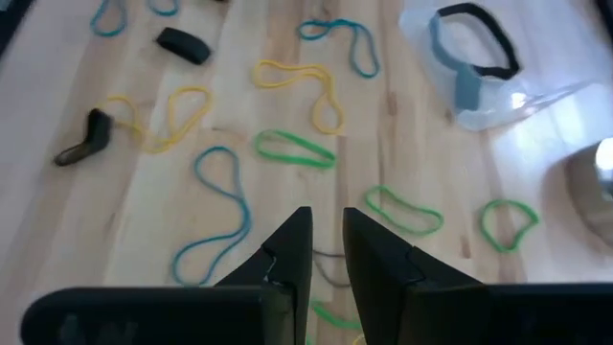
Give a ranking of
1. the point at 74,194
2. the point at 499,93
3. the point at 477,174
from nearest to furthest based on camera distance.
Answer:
the point at 74,194 < the point at 477,174 < the point at 499,93

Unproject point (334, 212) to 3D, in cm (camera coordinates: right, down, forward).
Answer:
(2.7, 3.7, 28.3)

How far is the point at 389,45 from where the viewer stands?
14.69 inches

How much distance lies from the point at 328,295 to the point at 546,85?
15.05 inches

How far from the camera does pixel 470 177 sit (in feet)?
1.05

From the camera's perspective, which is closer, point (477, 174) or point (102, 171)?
point (102, 171)

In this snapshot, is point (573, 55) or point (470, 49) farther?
point (573, 55)

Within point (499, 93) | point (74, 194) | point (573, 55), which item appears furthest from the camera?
point (573, 55)

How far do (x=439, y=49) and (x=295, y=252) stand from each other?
386mm

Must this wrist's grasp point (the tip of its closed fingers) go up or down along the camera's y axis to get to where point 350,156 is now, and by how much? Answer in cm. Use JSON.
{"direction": "up", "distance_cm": 3.2}

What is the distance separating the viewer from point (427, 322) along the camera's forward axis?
0.176 ft

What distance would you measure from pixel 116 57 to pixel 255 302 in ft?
1.15

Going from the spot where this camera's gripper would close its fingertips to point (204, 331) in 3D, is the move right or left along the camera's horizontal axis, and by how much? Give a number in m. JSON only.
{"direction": "left", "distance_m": 0.022}

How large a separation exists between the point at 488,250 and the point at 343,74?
9.08 inches

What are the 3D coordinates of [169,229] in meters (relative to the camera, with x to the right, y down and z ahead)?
(-0.111, 0.048, 0.254)

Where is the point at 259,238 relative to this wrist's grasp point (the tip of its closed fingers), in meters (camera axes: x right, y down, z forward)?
(-0.049, 0.038, 0.154)

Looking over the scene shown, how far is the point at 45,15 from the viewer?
30.9 cm

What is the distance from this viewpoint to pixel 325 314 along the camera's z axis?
0.815ft

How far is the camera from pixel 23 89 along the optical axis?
0.910ft

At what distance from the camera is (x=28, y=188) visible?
9.75 inches

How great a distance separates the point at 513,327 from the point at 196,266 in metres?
0.24

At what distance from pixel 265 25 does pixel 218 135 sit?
5.89 inches

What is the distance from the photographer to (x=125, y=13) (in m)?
0.33

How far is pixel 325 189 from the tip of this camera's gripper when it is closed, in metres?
0.18

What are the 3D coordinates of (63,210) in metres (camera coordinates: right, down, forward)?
(-0.193, 0.031, 0.246)

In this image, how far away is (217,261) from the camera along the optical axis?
25.1 cm

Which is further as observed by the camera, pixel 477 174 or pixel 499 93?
pixel 499 93
